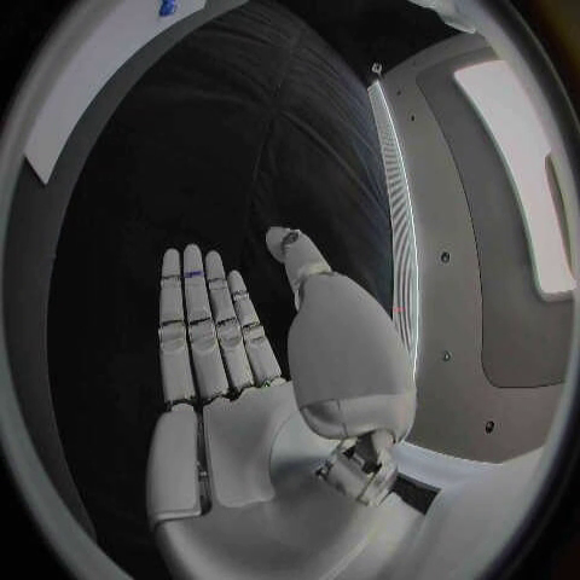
Q: What distance separates the point at (386, 123) from the camera?
A: Roughly 1370 millimeters.
Q: What distance separates the point at (237, 247) from the camera?
A: Roughly 574 millimeters.
Q: What distance separates the point at (433, 278) from the camera?
A: Roughly 955 millimeters.
Q: What distance separates the point at (341, 191) from the camera?
A: Roughly 934 millimeters.
Q: What distance separates the point at (328, 177) from the camera?
A: Roughly 874 millimeters.
Q: What distance separates the point at (388, 268) from the camera?
A: Roughly 1227 millimeters.
Q: Find the distance between the point at (364, 254) and the camera.
A: Maybe 1019 millimeters.
Q: Estimate the true distance between the point at (341, 191) and the point at (433, 278).
A: It's about 898 millimeters.
